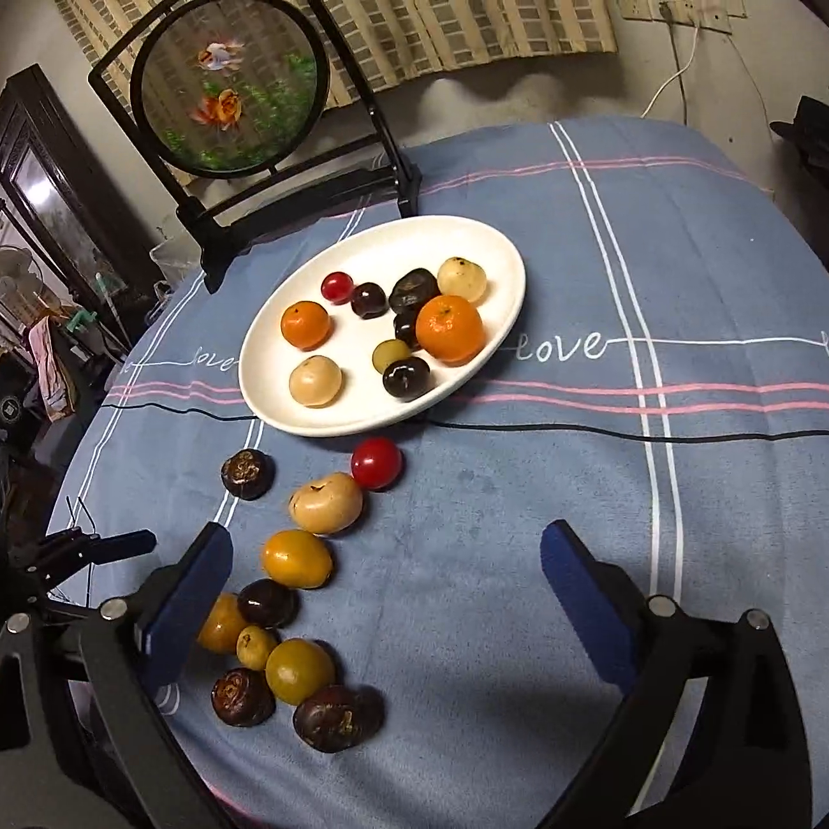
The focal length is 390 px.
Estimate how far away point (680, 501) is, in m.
0.160
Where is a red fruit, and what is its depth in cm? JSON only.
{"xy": [378, 462], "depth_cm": 23.6}
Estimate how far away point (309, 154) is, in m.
1.016
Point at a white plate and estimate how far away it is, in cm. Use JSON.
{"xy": [378, 254], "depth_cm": 38.2}
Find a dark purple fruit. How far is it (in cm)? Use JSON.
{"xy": [243, 701], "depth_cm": 17.4}
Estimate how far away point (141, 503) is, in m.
0.341
